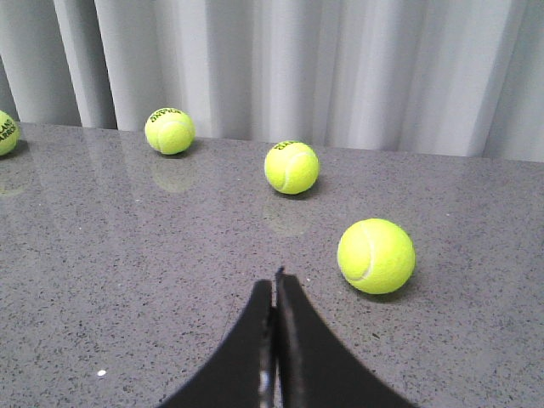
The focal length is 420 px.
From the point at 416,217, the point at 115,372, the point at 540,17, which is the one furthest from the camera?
the point at 540,17

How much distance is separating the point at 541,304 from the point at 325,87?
0.406 m

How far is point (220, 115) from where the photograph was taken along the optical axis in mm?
666

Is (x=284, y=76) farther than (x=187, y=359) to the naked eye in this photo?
Yes

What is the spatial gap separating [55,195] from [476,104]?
1.896 feet

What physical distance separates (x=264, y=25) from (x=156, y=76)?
0.637 feet

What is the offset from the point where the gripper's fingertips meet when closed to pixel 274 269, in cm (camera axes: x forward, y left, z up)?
(29.2, -0.2, -4.1)

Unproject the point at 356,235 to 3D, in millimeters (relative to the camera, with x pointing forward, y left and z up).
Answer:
(368, -77, -37)

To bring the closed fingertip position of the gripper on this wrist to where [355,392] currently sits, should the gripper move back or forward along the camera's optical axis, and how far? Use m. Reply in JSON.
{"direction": "back", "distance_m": 0.053}

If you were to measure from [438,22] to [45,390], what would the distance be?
610 millimetres

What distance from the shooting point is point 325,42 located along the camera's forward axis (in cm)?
60.8

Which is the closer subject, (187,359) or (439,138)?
(187,359)

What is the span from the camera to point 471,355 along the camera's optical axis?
0.329m

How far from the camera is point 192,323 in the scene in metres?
0.351

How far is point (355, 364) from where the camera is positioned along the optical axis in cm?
7.3

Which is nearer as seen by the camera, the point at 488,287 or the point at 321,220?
the point at 488,287

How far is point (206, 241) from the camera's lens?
1.454ft

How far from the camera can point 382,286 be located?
358 mm

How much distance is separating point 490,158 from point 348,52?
28.5 cm

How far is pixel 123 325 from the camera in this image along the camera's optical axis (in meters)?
0.349

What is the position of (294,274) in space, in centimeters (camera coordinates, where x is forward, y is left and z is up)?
(40.3, -2.4, -7.7)

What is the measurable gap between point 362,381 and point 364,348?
287 mm

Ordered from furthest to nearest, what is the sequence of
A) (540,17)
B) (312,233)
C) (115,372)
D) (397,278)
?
(540,17) → (312,233) → (397,278) → (115,372)

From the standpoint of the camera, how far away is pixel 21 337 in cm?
33.7

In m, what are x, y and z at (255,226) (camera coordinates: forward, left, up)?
(0.468, 0.016, -0.036)

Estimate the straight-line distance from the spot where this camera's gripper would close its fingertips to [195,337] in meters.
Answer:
0.246

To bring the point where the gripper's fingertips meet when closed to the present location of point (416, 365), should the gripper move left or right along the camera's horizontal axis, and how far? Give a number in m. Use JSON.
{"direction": "right", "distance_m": 0.109}
